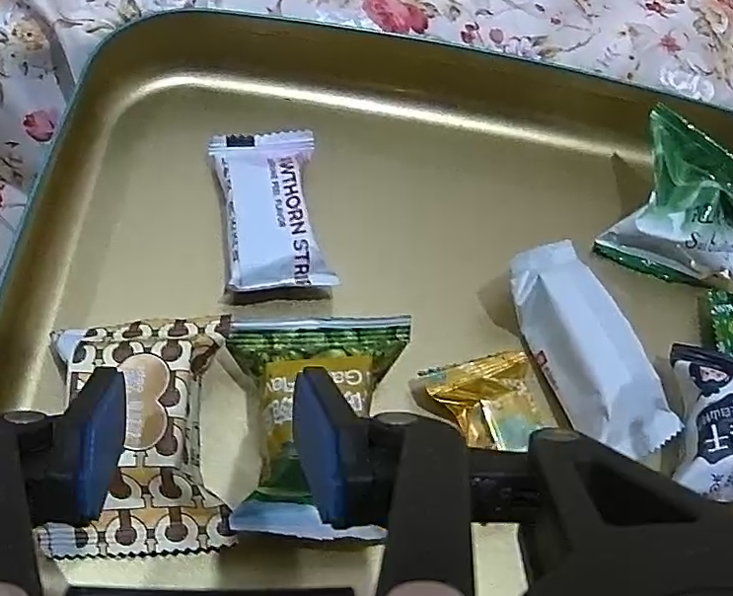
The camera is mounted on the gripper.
The spot at pixel x=176, y=569 and the spot at pixel x=582, y=269: how much farther off is the second one? Tell me briefly. Approximately 5.5 cm.
Say the depth of the spot at pixel x=524, y=129. Tell me briefly. 29.0 cm, roughly.
distance the spot at pixel x=122, y=192 and the spot at pixel x=374, y=90
Tell me briefly. Around 10.5 cm, point to point.
I'm trying to tell which is farther from the camera, the spot at pixel x=122, y=192 or the spot at pixel x=374, y=90. Tell me briefly. My answer is the spot at pixel x=374, y=90.
In the actual world, the spot at pixel x=524, y=129 is how far from the spot at pixel x=176, y=569? Tell me briefly. ~20.9 cm
how far away is the spot at pixel x=582, y=269 from the spot at pixel x=159, y=314
Tell me briefly. Around 13.9 cm.
